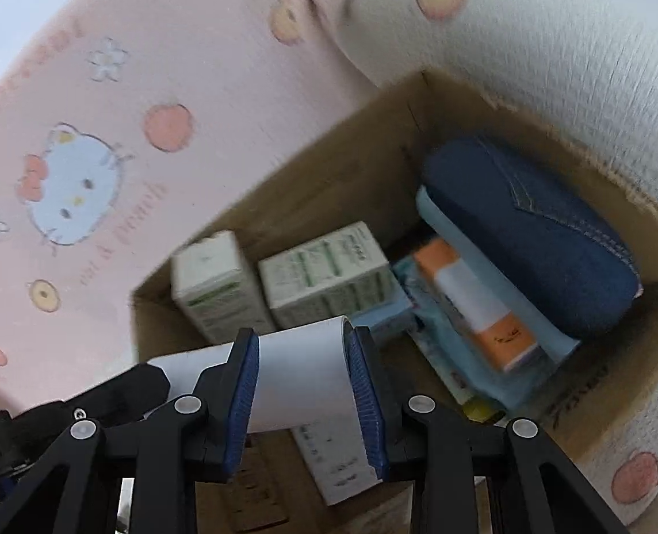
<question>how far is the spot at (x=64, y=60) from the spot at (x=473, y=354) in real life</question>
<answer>508 mm.</answer>
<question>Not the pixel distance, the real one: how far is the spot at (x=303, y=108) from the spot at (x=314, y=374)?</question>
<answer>316 mm.</answer>
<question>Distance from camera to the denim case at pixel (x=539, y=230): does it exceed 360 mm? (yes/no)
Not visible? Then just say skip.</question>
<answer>No.</answer>
